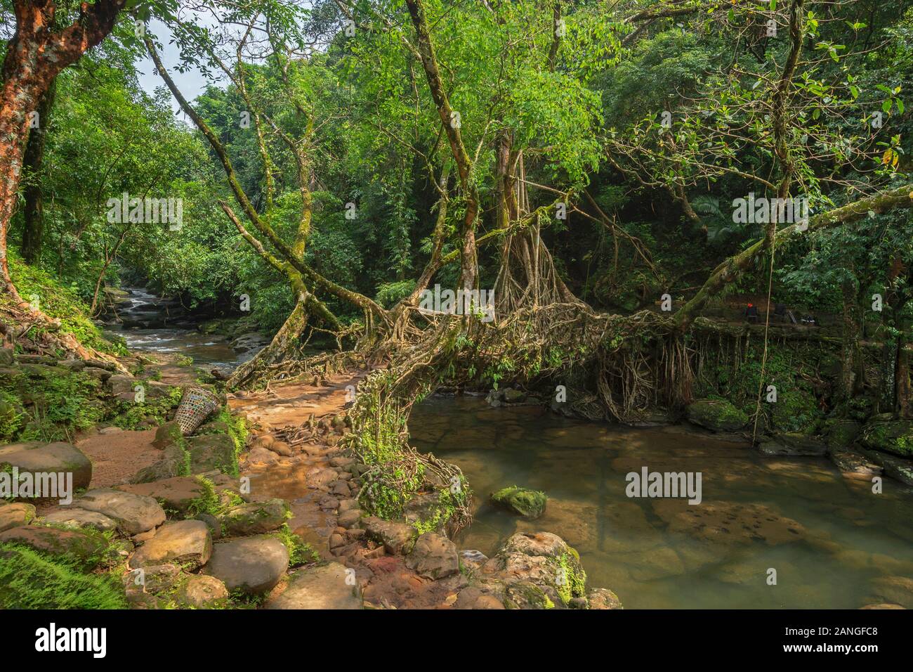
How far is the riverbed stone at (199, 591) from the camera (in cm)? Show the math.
Opposite edges: (176, 594), (229, 594)
True span ≈ 29.7 cm
Span in pixels = 229 - 176 = 53 px
Focal length ≈ 470 px
Depth = focal length * true span / span in pixels = 470 * 29.7 / 53 = 263.4 cm
